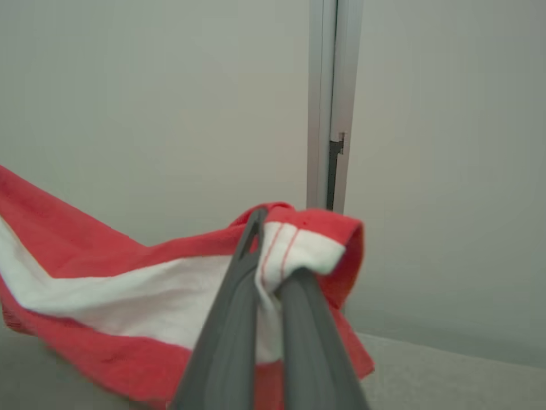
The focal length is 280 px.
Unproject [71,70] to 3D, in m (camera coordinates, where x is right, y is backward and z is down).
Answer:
(-0.398, -0.532, -0.266)

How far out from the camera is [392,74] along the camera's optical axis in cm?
37.0

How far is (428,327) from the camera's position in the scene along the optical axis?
526 millimetres

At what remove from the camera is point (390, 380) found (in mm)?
228

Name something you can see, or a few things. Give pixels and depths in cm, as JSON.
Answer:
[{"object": "metal post", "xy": [329, 103], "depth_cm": 41.9}, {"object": "pale wall", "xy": [137, 86], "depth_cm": 50.0}]

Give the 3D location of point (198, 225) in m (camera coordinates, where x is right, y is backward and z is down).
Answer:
(-0.160, -0.598, 0.044)

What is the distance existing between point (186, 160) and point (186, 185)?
53mm

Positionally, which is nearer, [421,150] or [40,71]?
[421,150]

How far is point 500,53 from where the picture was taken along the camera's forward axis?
32.3 centimetres

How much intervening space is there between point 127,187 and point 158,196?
0.084 meters

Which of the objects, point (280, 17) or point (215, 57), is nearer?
point (280, 17)

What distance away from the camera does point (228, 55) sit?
0.428m

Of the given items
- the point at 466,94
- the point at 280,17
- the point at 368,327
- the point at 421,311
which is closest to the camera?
the point at 466,94

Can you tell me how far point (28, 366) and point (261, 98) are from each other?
0.421 meters

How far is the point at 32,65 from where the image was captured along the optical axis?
21.92 inches

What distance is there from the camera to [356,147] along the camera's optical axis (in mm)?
427

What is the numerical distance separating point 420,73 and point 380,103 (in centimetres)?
5.9

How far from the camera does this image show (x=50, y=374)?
0.730ft
